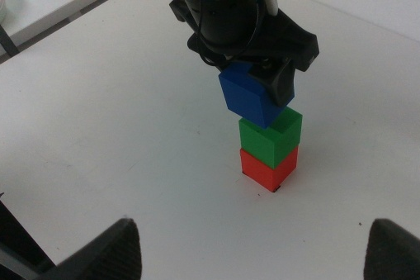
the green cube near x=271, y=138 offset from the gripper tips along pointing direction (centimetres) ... 26.4
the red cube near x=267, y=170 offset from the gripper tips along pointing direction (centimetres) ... 29.6
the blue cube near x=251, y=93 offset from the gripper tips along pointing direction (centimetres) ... 22.5
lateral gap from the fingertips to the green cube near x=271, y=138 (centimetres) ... right 3.2
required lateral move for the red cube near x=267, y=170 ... right
